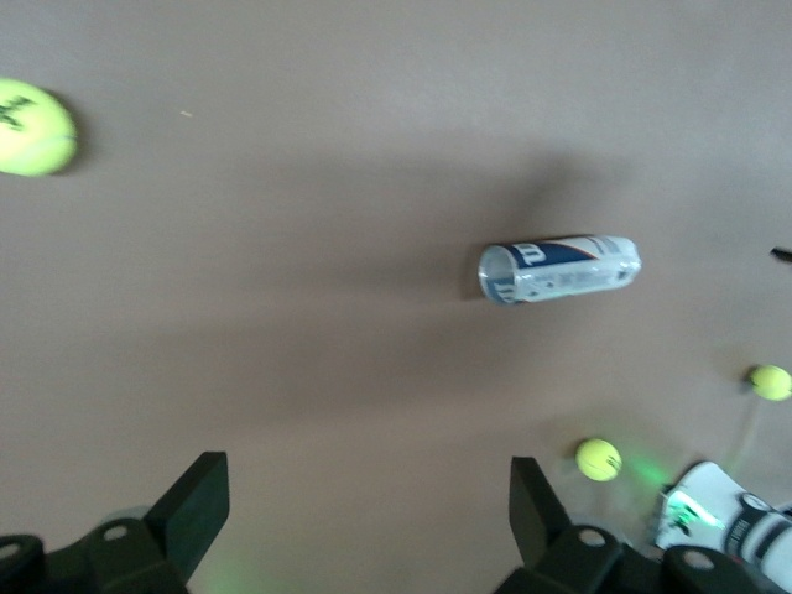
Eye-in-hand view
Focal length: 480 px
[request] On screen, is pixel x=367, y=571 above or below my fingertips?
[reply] below
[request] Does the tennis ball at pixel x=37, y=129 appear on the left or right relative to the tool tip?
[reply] left
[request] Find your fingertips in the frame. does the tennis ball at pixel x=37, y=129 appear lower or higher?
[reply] higher
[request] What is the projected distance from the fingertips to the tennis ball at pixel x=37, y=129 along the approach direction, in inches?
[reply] 7.8 in
